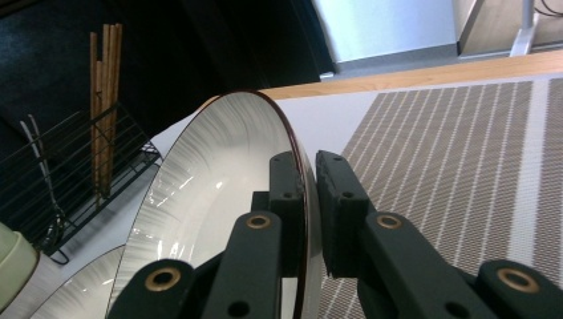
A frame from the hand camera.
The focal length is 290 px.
hey which is further back, the point at (497, 110) or the point at (529, 153)
A: the point at (497, 110)
B: the point at (529, 153)
A

which is deeper the point at (379, 263) or the point at (108, 245)
A: the point at (108, 245)
B: the point at (379, 263)
A

Depth estimate for the point at (39, 297), please.
A: 15.9 centimetres
B: 27.9 centimetres
C: 9.1 centimetres
D: 48.7 centimetres
B

